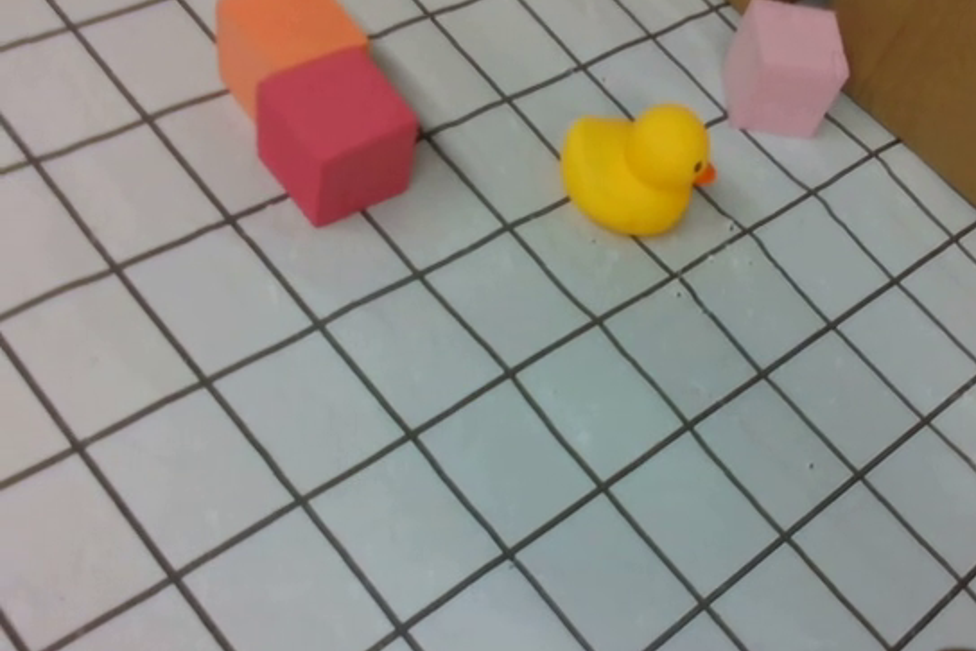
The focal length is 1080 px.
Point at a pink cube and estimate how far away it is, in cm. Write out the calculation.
Pixel: (786, 67)
Edge pixels: (725, 59), (847, 80)
Size in the image = √((847 − 725)² + (80 − 59)²) = 124 px
Actual size ≈ 5.1 cm
Depth = focal length × actual size ÷ size in the image = 1080 × 5.1 ÷ 124 = 44.4 cm
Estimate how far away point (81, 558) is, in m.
0.291
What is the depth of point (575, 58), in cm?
43.4
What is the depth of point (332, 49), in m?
0.355
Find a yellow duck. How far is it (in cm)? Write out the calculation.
Pixel: (632, 171)
Edge pixels: (563, 185), (707, 162)
Size in the image = √((707 − 563)² + (185 − 162)²) = 146 px
Actual size ≈ 5.2 cm
Depth = focal length × actual size ÷ size in the image = 1080 × 5.2 ÷ 146 = 38.5 cm
